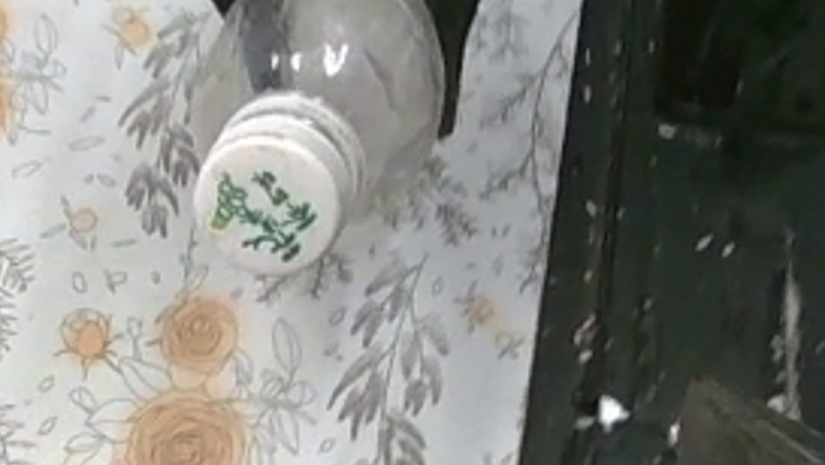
Question: Is it a mistake to think the bottle at column 318, row 86 is smaller in real life than the white cap at column 279, row 185?
Answer: yes

Question: If you read the photo like a line of English text, does the white cap at column 279, row 185 come before or after the middle?
Answer: before

Question: Suppose the picture is drawn on a screen starting at its bottom row. Which shows up first, the bottle at column 318, row 86 or the white cap at column 279, row 185?
Answer: the white cap

Question: If the items were numbered upward starting from the bottom of the picture, which of the bottle at column 318, row 86 or the white cap at column 279, row 185 gets the smaller number?
Answer: the white cap

Question: Which would you need a smaller bag to carry, the white cap at column 279, row 185 or the bottle at column 318, row 86?
Answer: the white cap

